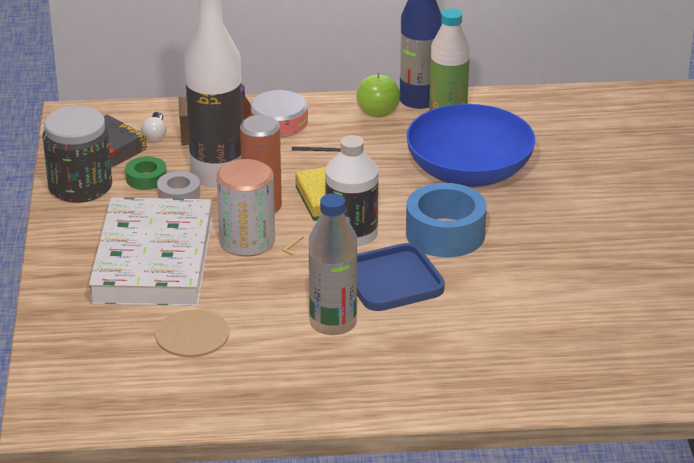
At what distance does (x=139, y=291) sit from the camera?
2.303 meters

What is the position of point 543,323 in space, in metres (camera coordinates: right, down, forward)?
(0.247, 0.116, 2.281)

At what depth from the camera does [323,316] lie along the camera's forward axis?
7.375 feet

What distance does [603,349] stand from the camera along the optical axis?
7.347ft

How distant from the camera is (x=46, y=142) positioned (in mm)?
2464

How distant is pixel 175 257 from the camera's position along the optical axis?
2.347m

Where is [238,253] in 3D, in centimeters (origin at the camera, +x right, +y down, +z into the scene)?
(-14.2, 2.9, 239.4)

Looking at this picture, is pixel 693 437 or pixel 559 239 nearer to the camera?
pixel 693 437

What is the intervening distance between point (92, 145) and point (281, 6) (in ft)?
2.151

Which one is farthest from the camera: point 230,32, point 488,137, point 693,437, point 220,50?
point 230,32

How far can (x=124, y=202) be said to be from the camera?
245.2 centimetres

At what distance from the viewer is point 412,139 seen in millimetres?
2570

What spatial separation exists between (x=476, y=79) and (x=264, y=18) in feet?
1.255

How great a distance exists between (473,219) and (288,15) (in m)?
0.770

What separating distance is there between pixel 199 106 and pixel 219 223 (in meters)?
0.176

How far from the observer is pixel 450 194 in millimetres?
2452

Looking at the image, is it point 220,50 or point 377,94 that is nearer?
point 220,50
